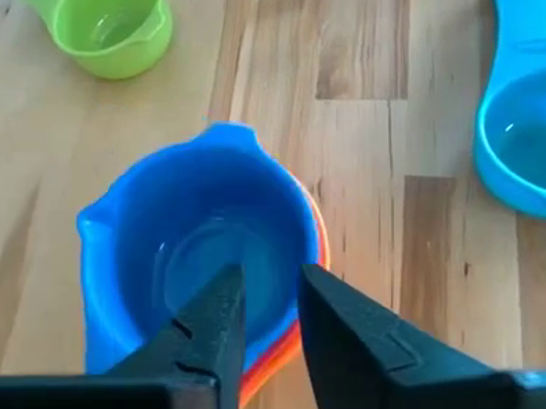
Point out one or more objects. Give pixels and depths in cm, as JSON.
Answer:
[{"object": "blue measuring cup", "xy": [183, 231], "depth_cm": 17.1}]

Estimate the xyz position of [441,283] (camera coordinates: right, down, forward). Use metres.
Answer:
(0.068, 0.033, 0.190)

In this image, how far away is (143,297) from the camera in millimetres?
160

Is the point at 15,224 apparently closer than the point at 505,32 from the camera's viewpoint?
No

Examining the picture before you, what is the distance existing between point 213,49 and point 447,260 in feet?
0.544

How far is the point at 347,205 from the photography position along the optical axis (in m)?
0.208

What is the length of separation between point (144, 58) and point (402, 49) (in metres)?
0.137

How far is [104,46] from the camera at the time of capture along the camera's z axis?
0.841 ft

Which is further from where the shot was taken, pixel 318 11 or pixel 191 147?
pixel 318 11

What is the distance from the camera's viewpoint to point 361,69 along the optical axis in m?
0.232

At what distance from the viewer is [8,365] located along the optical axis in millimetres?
206

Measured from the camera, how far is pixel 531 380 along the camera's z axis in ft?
0.123

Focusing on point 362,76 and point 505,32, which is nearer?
point 505,32

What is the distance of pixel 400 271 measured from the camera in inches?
7.65

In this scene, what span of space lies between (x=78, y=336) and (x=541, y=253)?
8.09 inches

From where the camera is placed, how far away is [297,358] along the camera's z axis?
18.8 centimetres

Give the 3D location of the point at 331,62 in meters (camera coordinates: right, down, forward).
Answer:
(0.030, -0.074, 0.237)

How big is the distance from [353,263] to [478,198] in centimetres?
6.0
